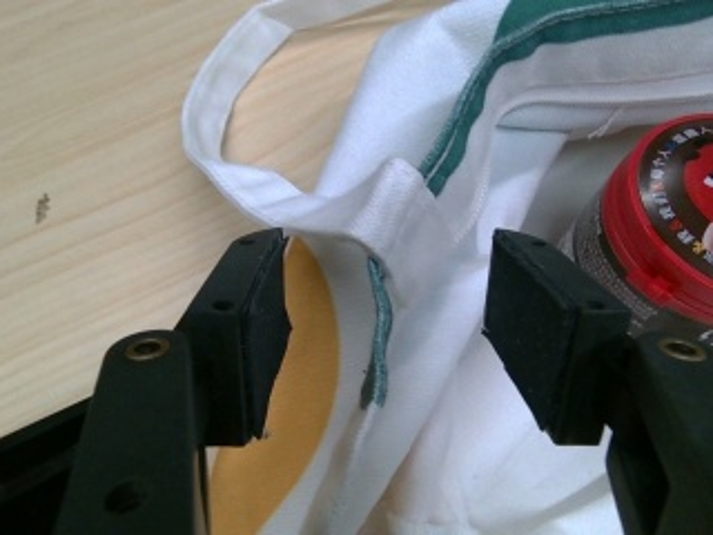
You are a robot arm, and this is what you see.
Depth to pixel column 25, row 404, please.
=> 186 millimeters
Depth to pixel column 453, row 504, please.
=> 163 millimeters
Depth to pixel column 700, row 52, please.
=> 150 millimeters
Depth to pixel column 150, row 217, please.
=> 223 millimeters
Depth to pixel column 116, row 112, please.
=> 251 millimeters
